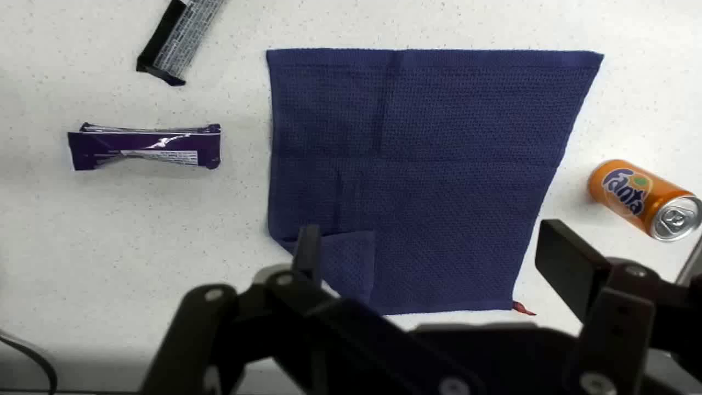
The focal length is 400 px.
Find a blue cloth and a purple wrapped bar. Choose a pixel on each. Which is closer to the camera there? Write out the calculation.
Blue cloth: at (428, 164), depth: about 46.0 cm
Purple wrapped bar: at (145, 147), depth: about 39.8 cm
Compare the depths: 39.8 < 46.0
Closer: purple wrapped bar
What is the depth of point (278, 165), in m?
0.45
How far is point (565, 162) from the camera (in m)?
0.48
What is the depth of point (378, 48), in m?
0.41
